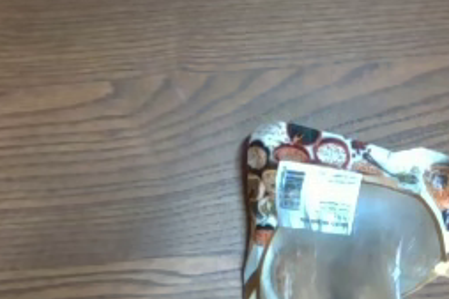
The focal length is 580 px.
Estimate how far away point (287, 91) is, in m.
0.40
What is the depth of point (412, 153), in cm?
32.6
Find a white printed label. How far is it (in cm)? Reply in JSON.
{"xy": [317, 190], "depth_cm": 32.5}
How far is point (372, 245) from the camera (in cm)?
31.2
